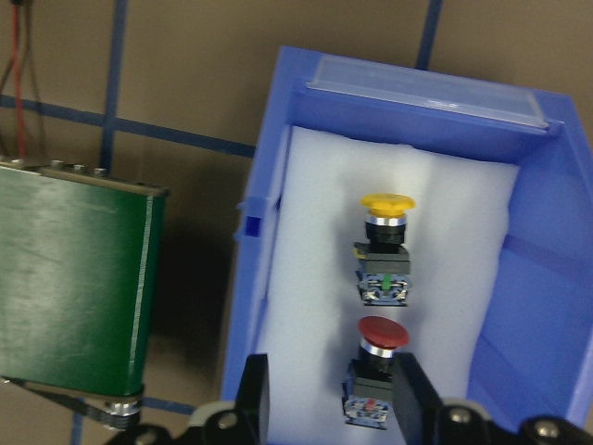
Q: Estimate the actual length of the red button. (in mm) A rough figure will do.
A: roughly 37mm
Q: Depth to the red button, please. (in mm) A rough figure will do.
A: roughly 319mm
